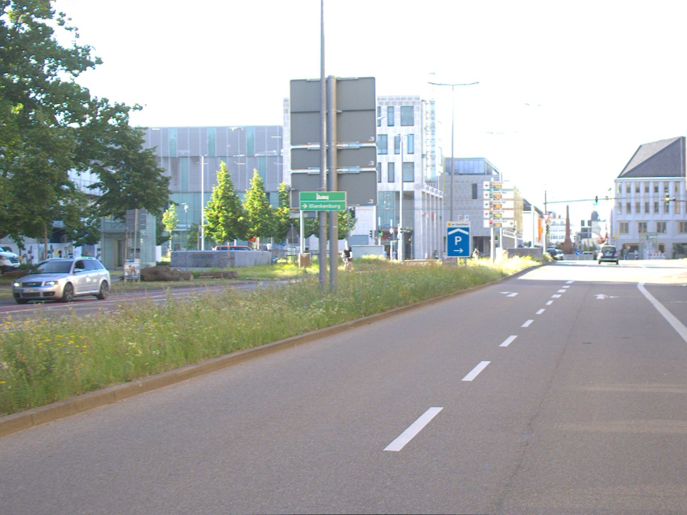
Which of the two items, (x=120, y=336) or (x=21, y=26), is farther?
(x=21, y=26)

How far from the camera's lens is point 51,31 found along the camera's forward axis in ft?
225

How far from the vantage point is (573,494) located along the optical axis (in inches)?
364

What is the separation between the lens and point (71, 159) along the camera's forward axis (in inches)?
2306

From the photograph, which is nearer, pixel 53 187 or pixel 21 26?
pixel 53 187

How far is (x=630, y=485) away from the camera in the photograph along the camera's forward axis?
9.54 meters

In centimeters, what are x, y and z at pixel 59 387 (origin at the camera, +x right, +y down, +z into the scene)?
(-245, 111, 1271)

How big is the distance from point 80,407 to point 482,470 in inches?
162

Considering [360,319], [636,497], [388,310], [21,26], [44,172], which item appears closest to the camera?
[636,497]

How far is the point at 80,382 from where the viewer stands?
13.5 metres

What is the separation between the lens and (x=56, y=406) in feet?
40.5

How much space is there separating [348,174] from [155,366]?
18.2 metres

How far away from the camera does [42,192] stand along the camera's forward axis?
5909 centimetres

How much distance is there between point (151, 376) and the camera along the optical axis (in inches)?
597

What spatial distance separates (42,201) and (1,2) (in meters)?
14.2

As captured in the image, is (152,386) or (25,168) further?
(25,168)

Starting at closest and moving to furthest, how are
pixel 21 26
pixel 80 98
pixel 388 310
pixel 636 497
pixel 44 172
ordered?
pixel 636 497
pixel 388 310
pixel 44 172
pixel 21 26
pixel 80 98

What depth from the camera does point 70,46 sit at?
6689 cm

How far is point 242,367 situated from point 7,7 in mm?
53913

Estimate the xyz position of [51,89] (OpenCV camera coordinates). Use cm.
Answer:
(-1291, -741, 6525)

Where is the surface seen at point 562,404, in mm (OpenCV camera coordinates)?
(2136, 1429, 14340)

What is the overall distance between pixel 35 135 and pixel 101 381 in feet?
163

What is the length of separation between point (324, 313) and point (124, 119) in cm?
4528
